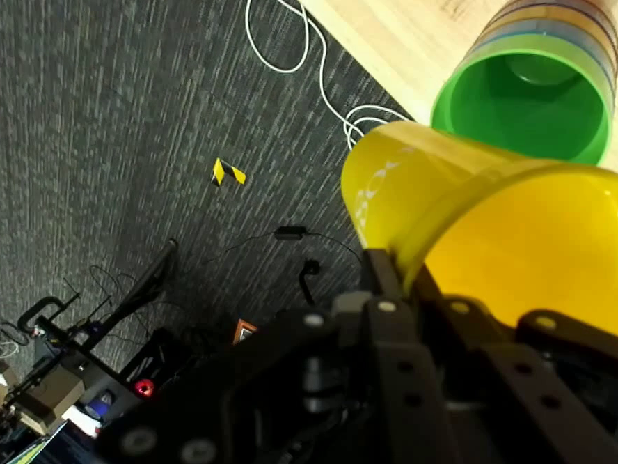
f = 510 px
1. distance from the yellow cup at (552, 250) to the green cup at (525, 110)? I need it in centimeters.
18.1 centimeters or so.
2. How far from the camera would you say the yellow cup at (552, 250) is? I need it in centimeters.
Its depth is about 20.4 centimeters.
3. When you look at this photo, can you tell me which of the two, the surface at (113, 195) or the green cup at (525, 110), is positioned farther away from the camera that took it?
I think the surface at (113, 195).
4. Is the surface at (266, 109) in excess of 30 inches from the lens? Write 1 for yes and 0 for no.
1
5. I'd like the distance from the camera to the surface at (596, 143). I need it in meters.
Estimated at 0.265 meters.
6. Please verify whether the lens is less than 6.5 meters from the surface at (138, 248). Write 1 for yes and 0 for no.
1
